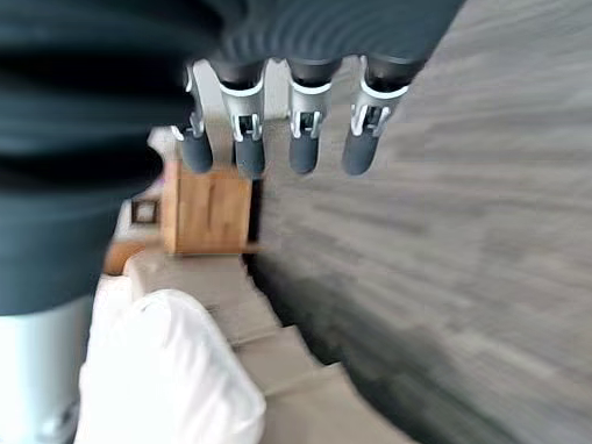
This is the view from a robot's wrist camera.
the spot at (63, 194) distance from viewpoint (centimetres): 6
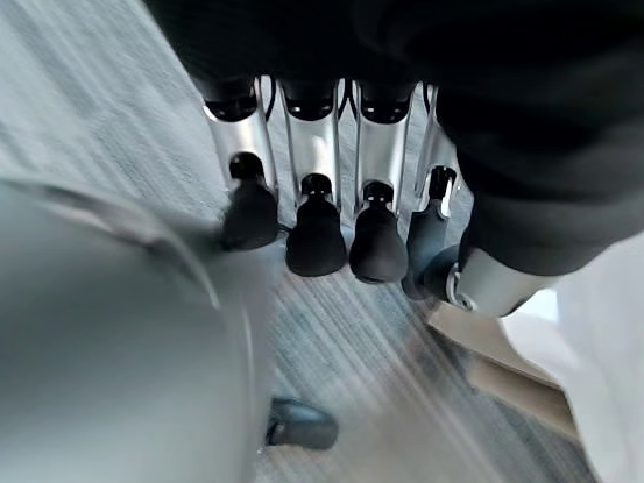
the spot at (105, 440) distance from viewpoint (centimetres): 15
